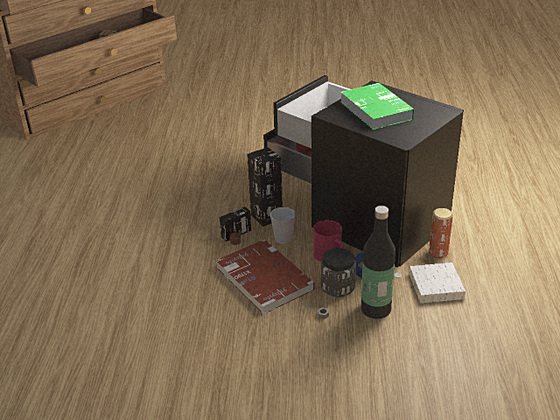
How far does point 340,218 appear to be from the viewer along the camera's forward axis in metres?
2.120

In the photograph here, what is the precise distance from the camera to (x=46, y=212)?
232.2cm

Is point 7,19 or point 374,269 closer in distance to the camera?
point 374,269

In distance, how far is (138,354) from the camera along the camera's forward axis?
1815 mm

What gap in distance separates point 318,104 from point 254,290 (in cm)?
62.3

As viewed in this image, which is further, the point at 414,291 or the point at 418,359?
the point at 414,291

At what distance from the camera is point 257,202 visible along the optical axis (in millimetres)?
2205

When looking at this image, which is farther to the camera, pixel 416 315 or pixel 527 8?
pixel 527 8

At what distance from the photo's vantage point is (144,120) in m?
2.796

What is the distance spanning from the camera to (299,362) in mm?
1780

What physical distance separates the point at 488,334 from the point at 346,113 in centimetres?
66.6

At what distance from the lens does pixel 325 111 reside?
2.034 metres

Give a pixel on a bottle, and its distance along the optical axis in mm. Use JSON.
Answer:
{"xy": [378, 269], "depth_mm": 1806}

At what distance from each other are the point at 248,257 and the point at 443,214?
1.732 ft

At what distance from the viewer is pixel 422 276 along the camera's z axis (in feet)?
6.496

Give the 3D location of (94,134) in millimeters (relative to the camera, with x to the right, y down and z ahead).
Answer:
(-658, -268, 2719)

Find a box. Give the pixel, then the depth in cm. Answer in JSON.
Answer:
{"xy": [437, 283], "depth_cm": 195.8}

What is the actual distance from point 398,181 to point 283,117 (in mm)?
398

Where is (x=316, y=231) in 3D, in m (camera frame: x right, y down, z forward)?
(0.099, 0.058, 2.093)
